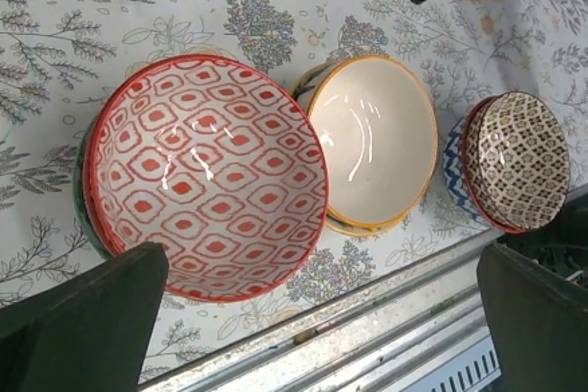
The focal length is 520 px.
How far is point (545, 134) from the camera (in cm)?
45.5
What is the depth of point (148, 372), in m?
0.313
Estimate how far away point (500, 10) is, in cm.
55.9
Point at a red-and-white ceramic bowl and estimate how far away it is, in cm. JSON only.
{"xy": [206, 167], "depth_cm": 29.2}
